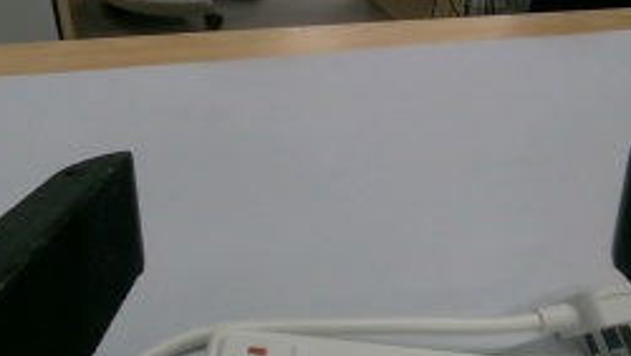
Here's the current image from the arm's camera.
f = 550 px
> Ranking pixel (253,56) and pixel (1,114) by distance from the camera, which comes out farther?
Pixel (253,56)
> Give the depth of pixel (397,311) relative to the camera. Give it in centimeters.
26.4 centimeters
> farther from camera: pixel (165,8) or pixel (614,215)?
Pixel (165,8)
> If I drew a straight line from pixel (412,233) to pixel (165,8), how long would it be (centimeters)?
169.3 centimeters
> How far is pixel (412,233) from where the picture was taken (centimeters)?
30.7 centimeters
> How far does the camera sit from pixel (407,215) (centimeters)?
31.8 centimeters
